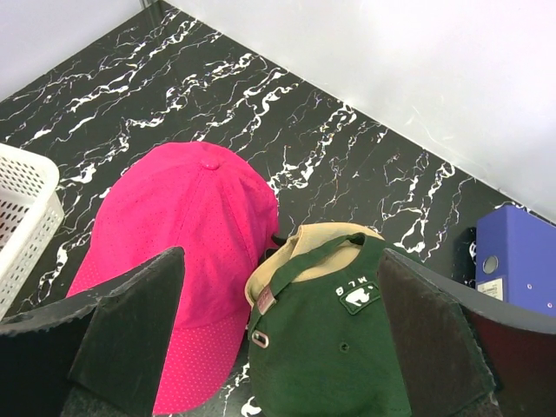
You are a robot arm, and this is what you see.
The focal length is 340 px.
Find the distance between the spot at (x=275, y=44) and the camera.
approx. 26.2 inches

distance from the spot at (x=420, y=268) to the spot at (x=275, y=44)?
approx. 25.7 inches

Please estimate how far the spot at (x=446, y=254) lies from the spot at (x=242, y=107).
approx. 17.4 inches

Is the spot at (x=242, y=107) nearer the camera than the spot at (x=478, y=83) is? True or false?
false

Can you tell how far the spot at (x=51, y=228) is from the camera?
approx. 19.3 inches

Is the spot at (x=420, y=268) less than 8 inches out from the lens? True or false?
true

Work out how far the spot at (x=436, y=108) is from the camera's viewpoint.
approx. 22.0 inches

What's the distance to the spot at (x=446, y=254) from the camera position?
approx. 21.3 inches

